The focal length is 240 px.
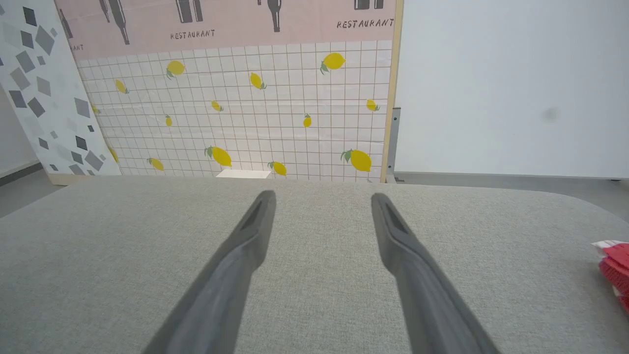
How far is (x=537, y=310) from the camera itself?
0.675 feet

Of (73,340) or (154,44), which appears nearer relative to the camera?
(73,340)

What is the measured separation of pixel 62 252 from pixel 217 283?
0.388 m

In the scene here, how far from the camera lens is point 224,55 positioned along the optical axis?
856 mm

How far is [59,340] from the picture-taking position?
0.656 feet

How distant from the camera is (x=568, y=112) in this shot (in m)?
0.875

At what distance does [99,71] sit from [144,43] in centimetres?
27.5

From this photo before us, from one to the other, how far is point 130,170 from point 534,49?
175.8 centimetres

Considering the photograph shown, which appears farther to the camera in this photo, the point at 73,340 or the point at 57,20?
the point at 57,20

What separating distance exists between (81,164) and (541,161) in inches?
85.30

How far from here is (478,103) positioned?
0.923m

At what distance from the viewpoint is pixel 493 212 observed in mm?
345

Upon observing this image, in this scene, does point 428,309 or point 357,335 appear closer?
point 428,309

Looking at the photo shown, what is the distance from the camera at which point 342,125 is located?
0.892 metres

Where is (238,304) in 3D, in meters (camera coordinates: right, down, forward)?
(-0.021, 0.036, 0.067)

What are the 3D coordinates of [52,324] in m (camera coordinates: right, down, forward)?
(-0.247, 0.140, 0.213)

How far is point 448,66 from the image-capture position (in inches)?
34.90
